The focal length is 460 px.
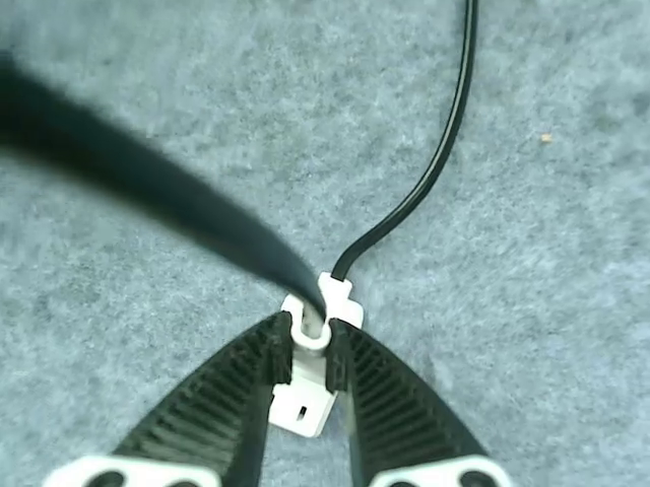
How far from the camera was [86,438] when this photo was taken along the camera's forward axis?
0.194m

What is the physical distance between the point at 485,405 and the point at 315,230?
9.1 centimetres

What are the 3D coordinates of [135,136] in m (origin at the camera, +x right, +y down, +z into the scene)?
(-0.069, -0.037, 0.159)

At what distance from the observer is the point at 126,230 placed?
16.9 cm

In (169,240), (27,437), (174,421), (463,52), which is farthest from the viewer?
(27,437)

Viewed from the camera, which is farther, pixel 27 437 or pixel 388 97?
pixel 27 437

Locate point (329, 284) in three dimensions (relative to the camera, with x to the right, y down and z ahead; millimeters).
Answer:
(-2, 14, 159)

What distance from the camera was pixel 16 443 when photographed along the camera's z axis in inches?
7.83

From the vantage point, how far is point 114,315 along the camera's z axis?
7.01 inches

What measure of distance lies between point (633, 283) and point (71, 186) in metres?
0.198

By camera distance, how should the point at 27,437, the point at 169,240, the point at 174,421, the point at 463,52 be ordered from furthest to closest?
the point at 27,437
the point at 169,240
the point at 463,52
the point at 174,421

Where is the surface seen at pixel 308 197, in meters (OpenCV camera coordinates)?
(-0.010, -0.016, 0.159)

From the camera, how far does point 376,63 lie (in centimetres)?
14.6

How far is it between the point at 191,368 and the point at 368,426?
113mm

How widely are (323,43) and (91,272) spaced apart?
0.119m

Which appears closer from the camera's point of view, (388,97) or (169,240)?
(388,97)

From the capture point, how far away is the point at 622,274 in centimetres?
15.3

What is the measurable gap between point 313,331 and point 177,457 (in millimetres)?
54

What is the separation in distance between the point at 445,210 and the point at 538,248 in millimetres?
33

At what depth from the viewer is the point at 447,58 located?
0.143 metres

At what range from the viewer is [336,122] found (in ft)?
0.497

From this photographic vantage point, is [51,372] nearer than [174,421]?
No

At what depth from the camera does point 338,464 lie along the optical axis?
0.185m
